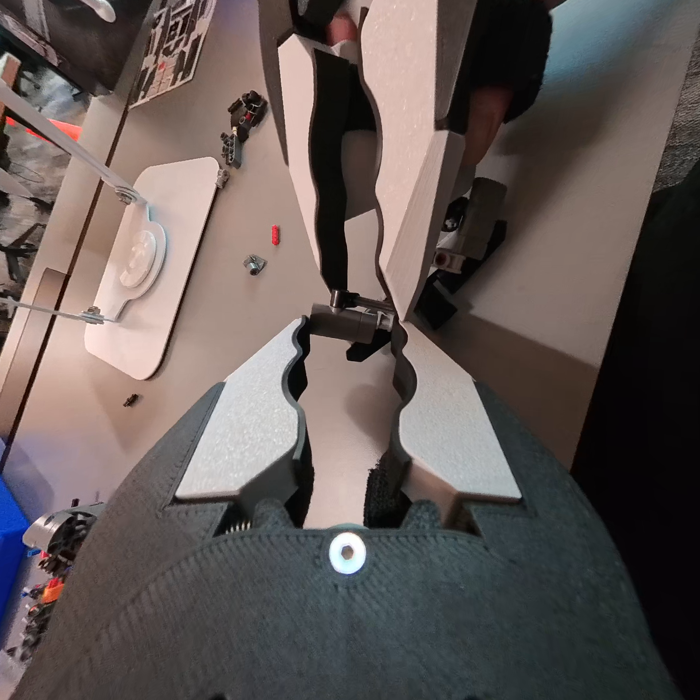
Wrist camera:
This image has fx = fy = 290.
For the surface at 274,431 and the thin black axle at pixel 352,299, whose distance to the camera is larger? The thin black axle at pixel 352,299
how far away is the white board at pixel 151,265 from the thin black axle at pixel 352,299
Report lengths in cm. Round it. 26 cm
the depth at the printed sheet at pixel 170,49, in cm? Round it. 39 cm
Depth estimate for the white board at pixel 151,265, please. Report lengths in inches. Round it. 12 in
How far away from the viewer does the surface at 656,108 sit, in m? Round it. 0.13 m
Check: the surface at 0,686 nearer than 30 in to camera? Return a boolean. True
